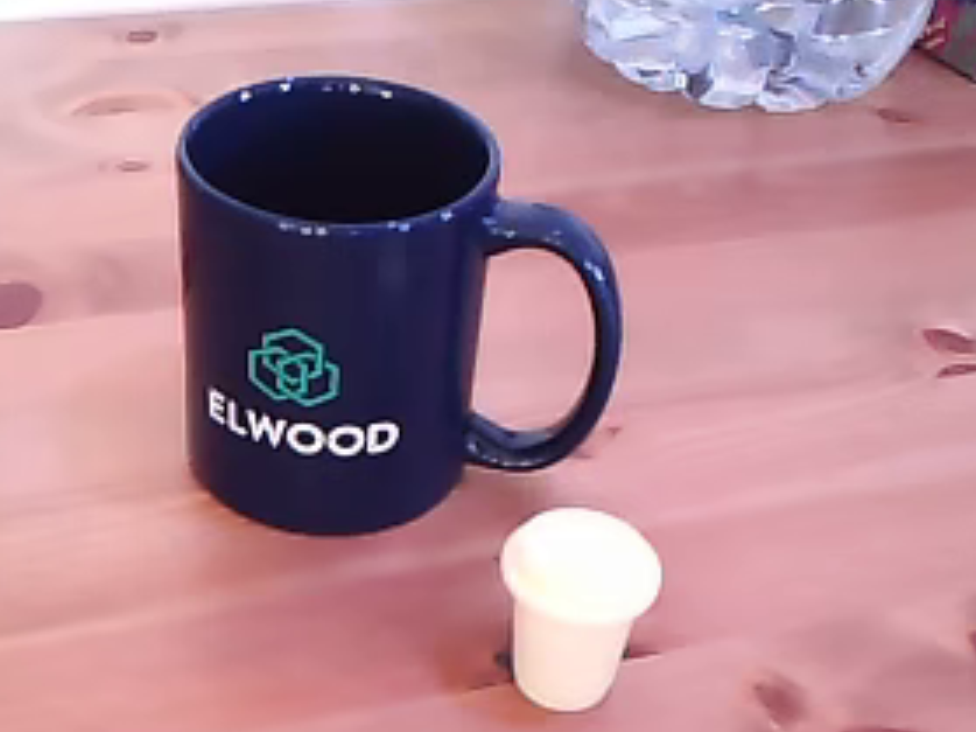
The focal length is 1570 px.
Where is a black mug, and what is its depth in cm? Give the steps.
Location: (295, 408)
Opposite edges: (187, 311), (617, 291)
Size in the image = √((617 − 187)² + (311 − 291)²) = 430 px
Actual size ≈ 11.1 cm
Distance from the camera = focal length × actual size / size in the image = 1570 × 11.1 / 430 = 40.5 cm
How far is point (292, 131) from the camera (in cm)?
43.0
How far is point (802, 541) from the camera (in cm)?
44.2
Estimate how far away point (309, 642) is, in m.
0.400
